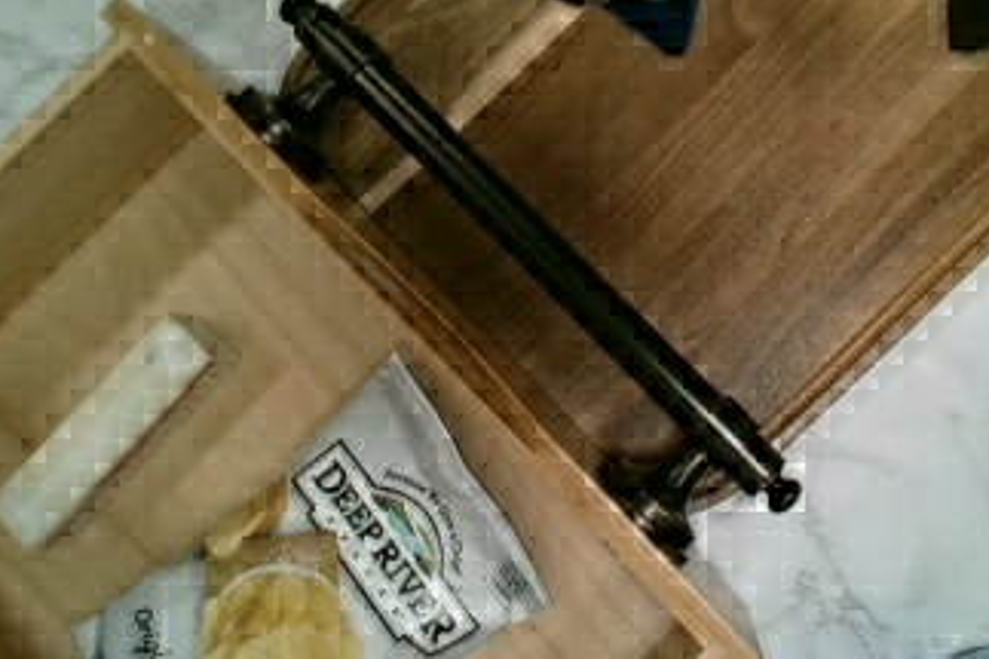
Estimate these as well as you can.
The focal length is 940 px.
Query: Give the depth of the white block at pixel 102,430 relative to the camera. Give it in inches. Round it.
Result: 16
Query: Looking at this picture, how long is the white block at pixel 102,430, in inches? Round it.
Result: 5
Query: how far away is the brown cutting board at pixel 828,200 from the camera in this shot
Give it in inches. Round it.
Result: 18
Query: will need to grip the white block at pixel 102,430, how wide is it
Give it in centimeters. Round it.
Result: 3
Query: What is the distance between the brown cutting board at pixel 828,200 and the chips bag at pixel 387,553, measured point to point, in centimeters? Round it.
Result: 26
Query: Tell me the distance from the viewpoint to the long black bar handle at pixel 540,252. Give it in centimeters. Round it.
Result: 39
